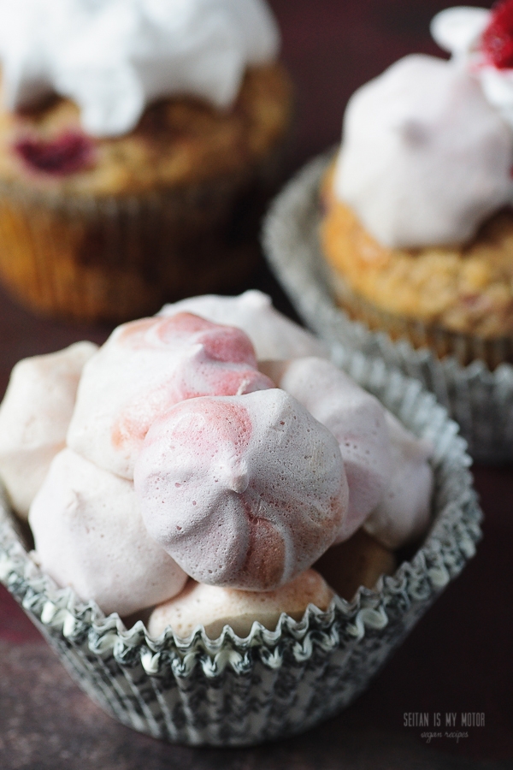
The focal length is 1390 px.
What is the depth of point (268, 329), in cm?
24.1
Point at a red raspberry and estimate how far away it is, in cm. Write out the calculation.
Position in the image: (56, 153)
Edge pixels: (20, 154), (91, 152)
Size in pixels = √((91 - 20)² + (154 - 152)²) = 71 px
Actual size ≈ 1.6 cm
Depth = focal length × actual size / size in pixels = 1390 × 1.6 / 71 = 31.3 cm
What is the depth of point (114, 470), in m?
0.218
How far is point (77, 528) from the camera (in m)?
0.218
